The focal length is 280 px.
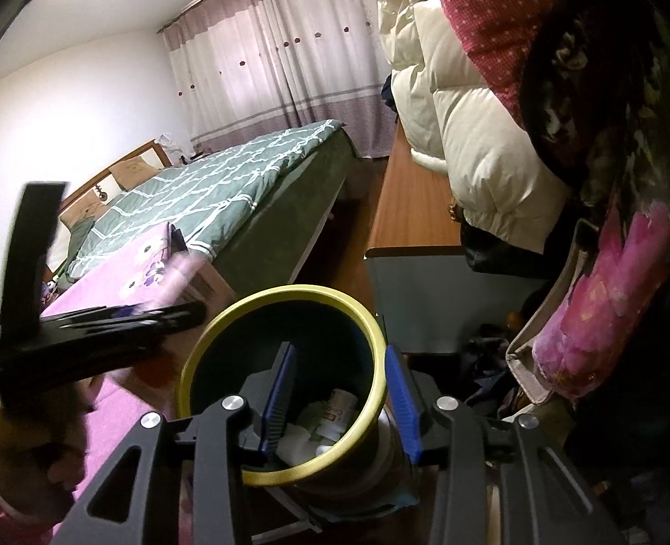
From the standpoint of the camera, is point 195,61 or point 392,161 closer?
point 392,161

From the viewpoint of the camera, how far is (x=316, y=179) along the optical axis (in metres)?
1.436

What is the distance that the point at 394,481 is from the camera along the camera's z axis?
1.356ft

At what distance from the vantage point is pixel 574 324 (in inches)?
4.87

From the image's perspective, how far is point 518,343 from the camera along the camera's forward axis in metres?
0.227

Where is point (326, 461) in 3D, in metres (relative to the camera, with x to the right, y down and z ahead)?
(-0.007, 0.141, 0.174)

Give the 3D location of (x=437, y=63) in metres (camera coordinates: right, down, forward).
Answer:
(0.082, -0.170, 0.168)

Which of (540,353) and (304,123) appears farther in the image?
(304,123)

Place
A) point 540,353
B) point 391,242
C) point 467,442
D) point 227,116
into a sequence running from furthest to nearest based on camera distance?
point 227,116
point 391,242
point 540,353
point 467,442

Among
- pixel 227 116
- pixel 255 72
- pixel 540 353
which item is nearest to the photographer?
pixel 540 353

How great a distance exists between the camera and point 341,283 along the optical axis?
4.789 feet

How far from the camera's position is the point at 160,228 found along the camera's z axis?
47.6 centimetres

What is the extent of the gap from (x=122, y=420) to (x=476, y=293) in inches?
25.97

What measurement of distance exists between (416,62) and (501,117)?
0.133 meters

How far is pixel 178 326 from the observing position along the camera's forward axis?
0.168 metres

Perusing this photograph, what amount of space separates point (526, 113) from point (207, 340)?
37.2 cm

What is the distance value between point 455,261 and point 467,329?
0.743 ft

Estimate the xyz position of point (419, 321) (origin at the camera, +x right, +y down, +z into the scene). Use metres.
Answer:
(0.215, 0.123, 0.678)

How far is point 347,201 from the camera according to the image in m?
2.180

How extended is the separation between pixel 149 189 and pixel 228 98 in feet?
4.796

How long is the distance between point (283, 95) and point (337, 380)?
2.988m

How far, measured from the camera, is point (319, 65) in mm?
2228

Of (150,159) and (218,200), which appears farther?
(150,159)
